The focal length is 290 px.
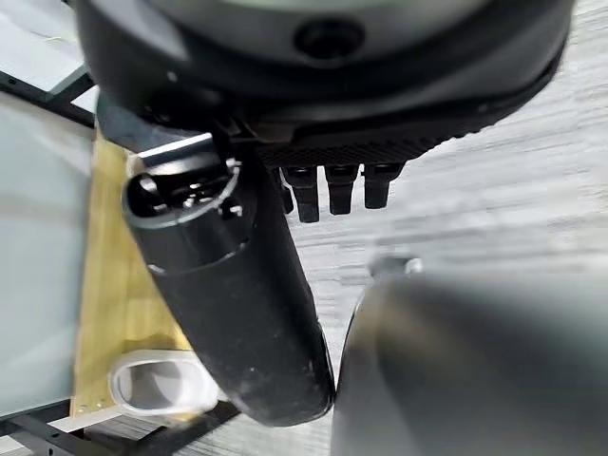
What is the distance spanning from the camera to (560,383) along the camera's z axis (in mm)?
85

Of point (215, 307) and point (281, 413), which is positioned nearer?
point (215, 307)

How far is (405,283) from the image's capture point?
0.11m

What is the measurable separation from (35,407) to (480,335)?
68.7 centimetres

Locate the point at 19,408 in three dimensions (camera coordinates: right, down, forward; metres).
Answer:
(-0.465, 0.285, 0.460)

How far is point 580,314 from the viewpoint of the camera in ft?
0.33

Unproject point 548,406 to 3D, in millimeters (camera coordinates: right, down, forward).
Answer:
(71, 49, 81)

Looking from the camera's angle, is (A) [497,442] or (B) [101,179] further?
(B) [101,179]

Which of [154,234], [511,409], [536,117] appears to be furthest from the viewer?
[536,117]

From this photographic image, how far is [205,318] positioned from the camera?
0.230ft

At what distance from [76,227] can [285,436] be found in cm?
63.2

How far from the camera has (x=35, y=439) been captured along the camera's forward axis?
0.42m

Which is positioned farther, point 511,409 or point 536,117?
point 536,117

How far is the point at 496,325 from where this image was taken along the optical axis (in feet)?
0.27

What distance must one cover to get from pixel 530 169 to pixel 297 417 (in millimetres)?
638

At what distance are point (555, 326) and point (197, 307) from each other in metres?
0.10

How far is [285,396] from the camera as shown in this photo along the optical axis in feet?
0.31

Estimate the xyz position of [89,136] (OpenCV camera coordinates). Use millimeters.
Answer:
(-446, -210, 603)

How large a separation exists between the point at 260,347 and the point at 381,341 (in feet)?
0.15

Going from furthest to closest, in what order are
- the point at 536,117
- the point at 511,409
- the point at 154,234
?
the point at 536,117, the point at 511,409, the point at 154,234

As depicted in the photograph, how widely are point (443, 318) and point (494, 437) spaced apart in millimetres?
32

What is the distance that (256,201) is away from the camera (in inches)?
2.44

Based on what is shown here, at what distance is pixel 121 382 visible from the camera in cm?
47.4
